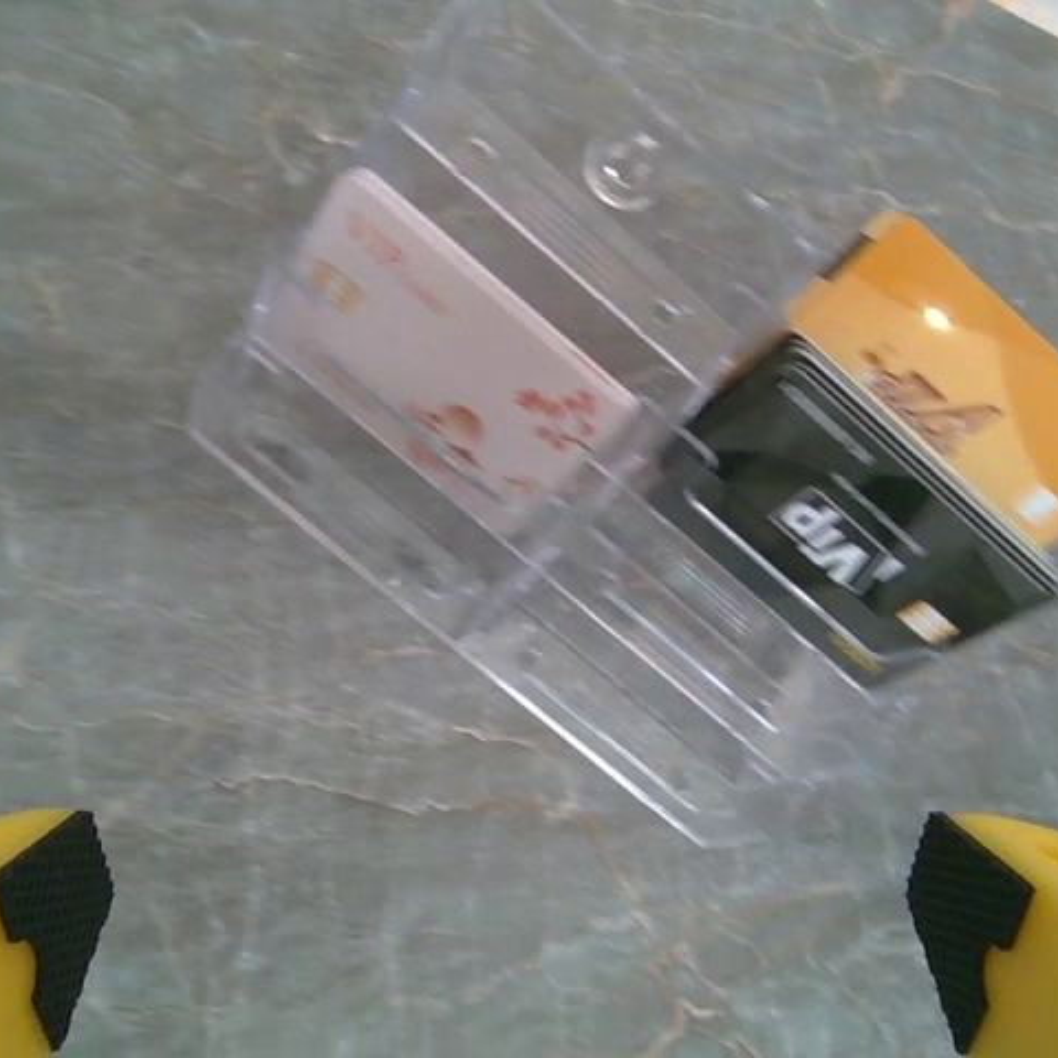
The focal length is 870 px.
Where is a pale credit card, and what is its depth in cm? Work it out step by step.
Position in the image: (426, 347)
Opposite edges: (303, 242), (570, 472)
Apparent span = √((570 - 303)² + (472 - 242)²) = 352 px
Real span ≈ 8.6 cm
Distance = focal length · real span / apparent span = 870 · 8.6 / 352 = 21.3 cm
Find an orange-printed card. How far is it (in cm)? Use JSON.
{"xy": [907, 318], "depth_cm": 19.8}
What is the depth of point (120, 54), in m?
0.265
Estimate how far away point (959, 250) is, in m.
0.369
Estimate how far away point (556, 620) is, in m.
0.264
